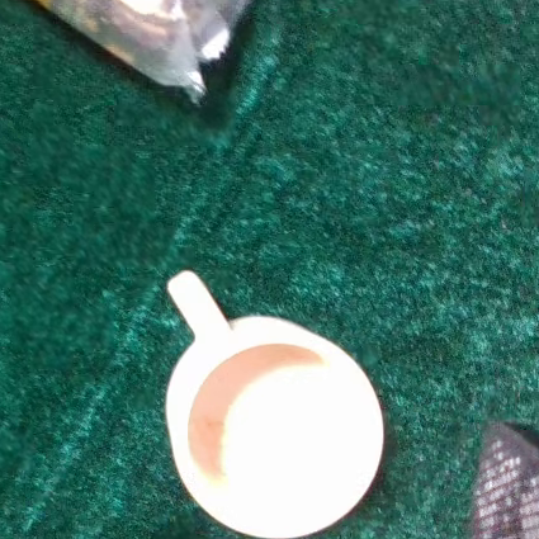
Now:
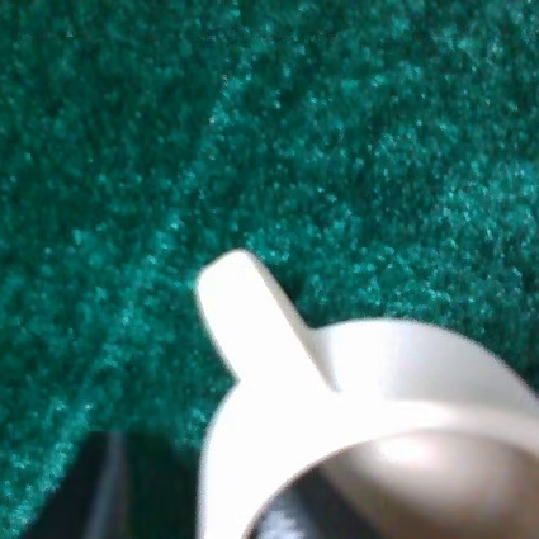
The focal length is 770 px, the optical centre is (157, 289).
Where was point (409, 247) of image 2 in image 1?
[277, 305]
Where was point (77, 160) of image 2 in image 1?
[106, 254]
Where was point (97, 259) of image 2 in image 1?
[114, 306]
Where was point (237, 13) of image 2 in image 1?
[189, 186]
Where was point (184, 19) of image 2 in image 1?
[162, 188]
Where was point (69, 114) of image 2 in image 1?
[103, 231]
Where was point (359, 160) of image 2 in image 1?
[250, 259]
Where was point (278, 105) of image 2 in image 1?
[209, 230]
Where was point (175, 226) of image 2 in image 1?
[155, 289]
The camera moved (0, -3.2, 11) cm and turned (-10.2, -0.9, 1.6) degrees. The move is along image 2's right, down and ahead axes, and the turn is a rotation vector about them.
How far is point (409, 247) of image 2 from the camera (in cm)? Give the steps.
Same point in image 1: (277, 305)
Lens distortion: small
Corrected for the turn = (277, 305) rotated by (10.2, 0.9, -1.6) degrees = (290, 163)
Shift in x = 290 − 409 = -119 px
Pixels from centre = 290 − 157 = 133 px
Depth = (focal length × move right − pixels from centre × move ahead) ÷ shift = (770 × 0 − 133 × 11) ÷ (-119) = (0 − 1463) ÷ (-119) = -1463 ÷ (-119) = 12.3 cm
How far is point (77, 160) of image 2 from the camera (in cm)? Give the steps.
Same point in image 1: (106, 254)
Lens distortion: small
Corrected for the turn = (106, 254) rotated by (10.2, 0.9, -1.6) degrees = (114, 115)
Shift in y = 115 − 160 = -45 px
Pixels from centre = 115 − 289 = -174 px
Depth = (focal length × move down − pixels from centre × move ahead) ÷ shift = (770 × (-3.2) − (-174) × 11) ÷ (-45) = (-2464 − (-1914)) ÷ (-45) = -550 ÷ (-45) = 12.2 cm
